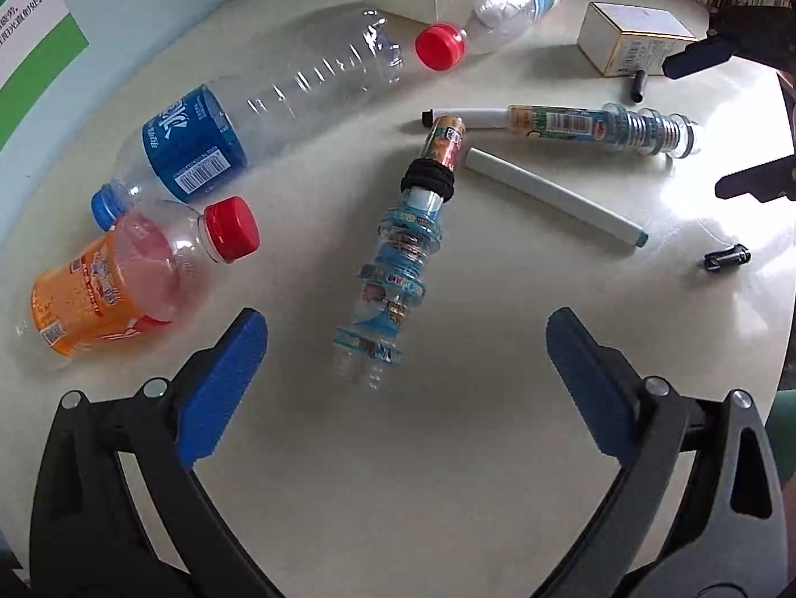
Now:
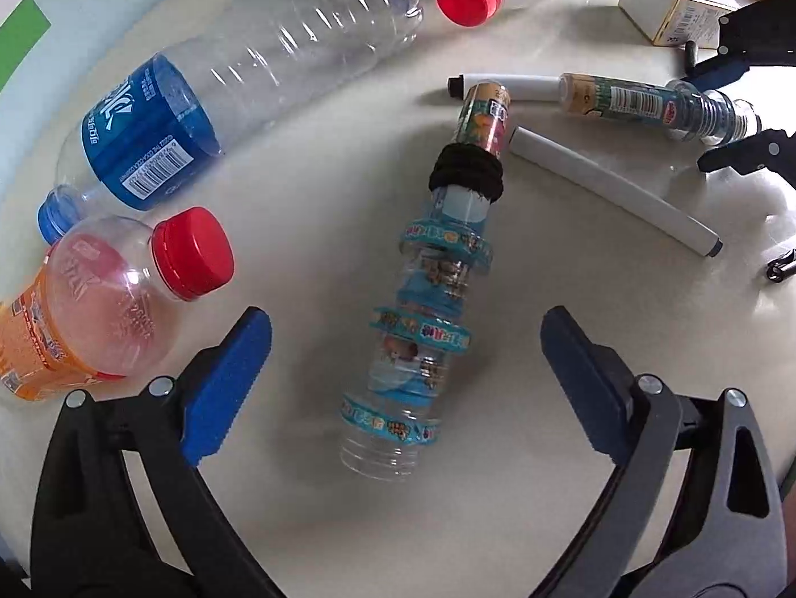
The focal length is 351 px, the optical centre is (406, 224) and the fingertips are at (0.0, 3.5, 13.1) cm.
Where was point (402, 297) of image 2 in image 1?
[377, 259]
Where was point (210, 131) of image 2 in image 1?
[240, 147]
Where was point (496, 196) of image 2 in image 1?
[448, 197]
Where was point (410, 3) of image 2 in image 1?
[394, 54]
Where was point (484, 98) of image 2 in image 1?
[443, 126]
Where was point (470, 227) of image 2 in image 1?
[427, 214]
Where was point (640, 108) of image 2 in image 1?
[573, 128]
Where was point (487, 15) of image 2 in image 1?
[454, 61]
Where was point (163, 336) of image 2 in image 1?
[198, 296]
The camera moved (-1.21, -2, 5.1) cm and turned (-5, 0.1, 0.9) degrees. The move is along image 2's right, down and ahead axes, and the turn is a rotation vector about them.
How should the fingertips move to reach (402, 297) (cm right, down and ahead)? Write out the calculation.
Match in image 1: (377, 259)
Lens distortion: small
Corrected for the turn = (377, 259) rotated by (5, -0.1, -0.9) degrees = (377, 229)
Shift in y = 229 - 297 = -68 px
Pixels from centre = 229 - 224 = 5 px
Depth = (focal length · move down - pixels from centre · move ahead) / shift = (351 · (-2) - 5 · 5.1) / (-68) = (-702 - 25.5) / (-68) = -727.5 / (-68) = 10.7 cm
Right of the camera = (x - centre x) · depth / focal length = (402 - 406) · 10.7 / 351 = -0.1 cm
Down from the camera = (y - centre y) · depth / focal length = (297 - 224) · 10.7 / 351 = 2.2 cm
From the fingertips = (right, down, depth) - fingertips = (-0.1, 2.2, 10.7) - (0.0, 3.5, 13.1) = (-0.1, -1.3, -2.4) cm
Would the fingertips close on that exact spot? no
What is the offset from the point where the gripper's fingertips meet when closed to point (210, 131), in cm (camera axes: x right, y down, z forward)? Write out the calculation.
Match in image 1: (240, 147)
Lens distortion: too large to triangulate
Estimated depth ≈ 13.0 cm
Right of the camera ≈ -8.4 cm
Down from the camera ≈ -4.0 cm
From the fingertips = (right, down, depth) - fingertips = (-8.4, -4.0, 13.0) - (0.0, 3.5, 13.1) = (-8.4, -7.5, -0.1) cm
Would the fingertips close on that exact spot? no
